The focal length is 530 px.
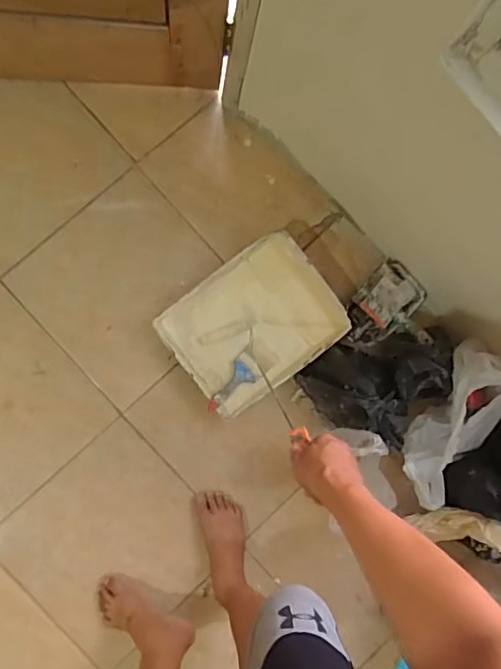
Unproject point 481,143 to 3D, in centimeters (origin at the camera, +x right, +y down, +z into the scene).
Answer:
(43.0, -35.5, 98.2)

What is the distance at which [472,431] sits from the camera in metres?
1.145

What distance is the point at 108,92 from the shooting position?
1.238 metres

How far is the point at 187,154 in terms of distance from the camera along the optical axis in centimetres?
124.6

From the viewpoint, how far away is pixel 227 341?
3.838ft

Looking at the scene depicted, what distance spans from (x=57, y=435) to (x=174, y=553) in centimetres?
36.8

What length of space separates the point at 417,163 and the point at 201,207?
0.492 metres

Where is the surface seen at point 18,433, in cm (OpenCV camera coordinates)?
(-50.3, 21.4, 114.4)

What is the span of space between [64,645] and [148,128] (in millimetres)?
1173

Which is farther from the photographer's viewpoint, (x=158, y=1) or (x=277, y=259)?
(x=277, y=259)

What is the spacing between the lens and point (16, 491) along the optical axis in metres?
1.139

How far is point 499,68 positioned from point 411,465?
72.7 cm

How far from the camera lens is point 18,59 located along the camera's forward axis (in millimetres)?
1131

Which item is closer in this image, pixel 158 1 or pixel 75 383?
pixel 158 1

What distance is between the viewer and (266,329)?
120.5 cm

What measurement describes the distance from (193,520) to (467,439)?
0.632 m

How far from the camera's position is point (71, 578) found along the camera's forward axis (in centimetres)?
115.4

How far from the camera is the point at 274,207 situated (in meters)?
1.259

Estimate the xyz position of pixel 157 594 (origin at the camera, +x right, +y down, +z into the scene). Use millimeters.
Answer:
(-205, 570, 1158)

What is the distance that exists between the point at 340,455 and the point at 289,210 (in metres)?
0.760
